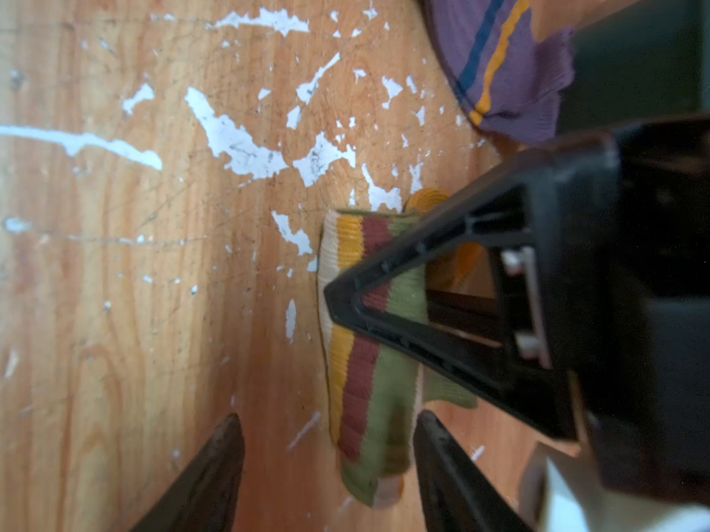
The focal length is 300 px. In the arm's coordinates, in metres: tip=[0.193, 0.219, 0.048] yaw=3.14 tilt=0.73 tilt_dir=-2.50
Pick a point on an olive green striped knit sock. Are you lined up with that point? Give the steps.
Olive green striped knit sock: at (375, 381)
Spot straight below the gripper: (280, 385)
Error right in the image ≈ 0.025 m
Error up in the image ≈ 0.004 m
Image right, in the arm's axes = (cos(yaw), sin(yaw)) = (cos(3.14), sin(3.14)) = (-1.000, 0.002)
Image up, in the arm's axes = (-sin(yaw), cos(yaw)) = (-0.002, -1.000)
Move = error right · image right + error up · image up = 0.025 · (-1.000, 0.002) + 0.004 · (-0.002, -1.000) = (-0.025, -0.004) m
New position = tip + move = (0.193, 0.219) + (-0.025, -0.004) = (0.168, 0.215) m
Length of the move = √((-0.025)² + (-0.004)²) = 0.025 m
Lined up (within 0.02 m)? 0.025 ≥ 0.02, so no
